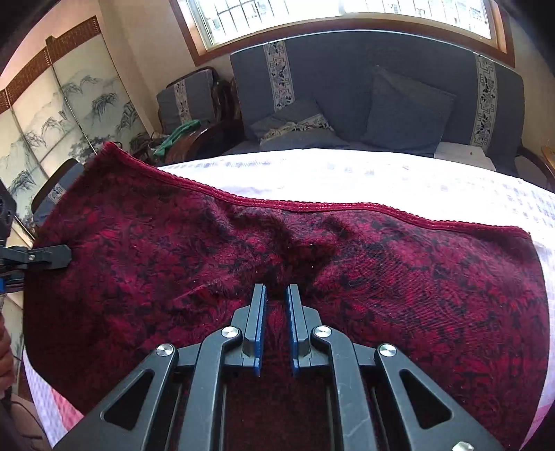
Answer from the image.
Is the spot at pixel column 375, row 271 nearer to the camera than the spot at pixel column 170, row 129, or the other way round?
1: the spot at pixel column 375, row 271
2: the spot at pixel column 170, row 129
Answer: 1
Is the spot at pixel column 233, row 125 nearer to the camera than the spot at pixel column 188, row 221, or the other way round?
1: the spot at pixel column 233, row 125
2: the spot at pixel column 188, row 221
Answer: 2
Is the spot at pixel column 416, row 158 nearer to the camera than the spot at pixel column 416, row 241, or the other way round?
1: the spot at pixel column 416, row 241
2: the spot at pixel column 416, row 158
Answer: 1
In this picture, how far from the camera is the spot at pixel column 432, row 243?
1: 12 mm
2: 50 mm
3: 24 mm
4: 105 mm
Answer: 4
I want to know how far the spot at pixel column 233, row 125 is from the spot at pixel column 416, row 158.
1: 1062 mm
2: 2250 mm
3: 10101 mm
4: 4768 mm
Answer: 1
